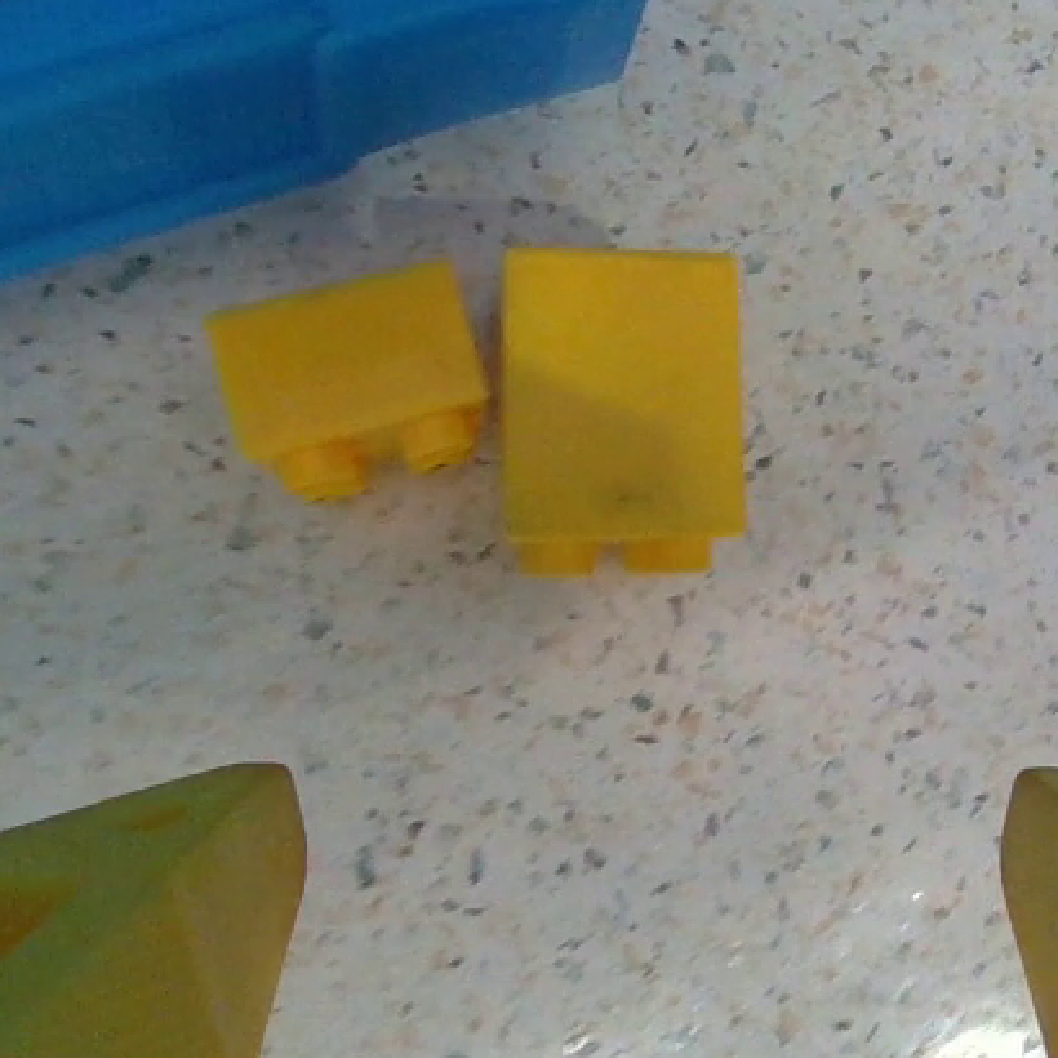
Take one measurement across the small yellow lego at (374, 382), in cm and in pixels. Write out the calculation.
Physical span ≈ 3.2 cm
Opposite edges: (229, 417), (480, 357)
Apparent span = √((480 − 229)² + (417 − 357)²) = 258 px
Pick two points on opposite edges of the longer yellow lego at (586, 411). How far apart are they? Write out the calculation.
Physical span ≈ 3.2 cm
Opposite edges: (499, 411), (744, 411)
Apparent span = 744 − 499 = 245 px
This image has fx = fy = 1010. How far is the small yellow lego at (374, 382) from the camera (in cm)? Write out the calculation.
Distance = focal length × physical span / apparent span = 1010 × 3.2 / 258 = 12.5 cm
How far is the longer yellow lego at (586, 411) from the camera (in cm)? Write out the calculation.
Distance = focal length × physical span / apparent span = 1010 × 3.2 / 245 = 13.2 cm
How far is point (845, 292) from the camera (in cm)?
17.2
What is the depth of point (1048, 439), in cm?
17.5
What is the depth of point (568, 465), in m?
0.128
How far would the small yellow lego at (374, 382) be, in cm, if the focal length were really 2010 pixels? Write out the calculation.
Distance = focal length × physical span / apparent span = 2010 × 3.2 / 258 = 24.9 cm
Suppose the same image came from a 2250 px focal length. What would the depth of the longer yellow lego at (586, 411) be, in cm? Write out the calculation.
Distance = focal length × physical span / apparent span = 2250 × 3.2 / 245 = 29.4 cm
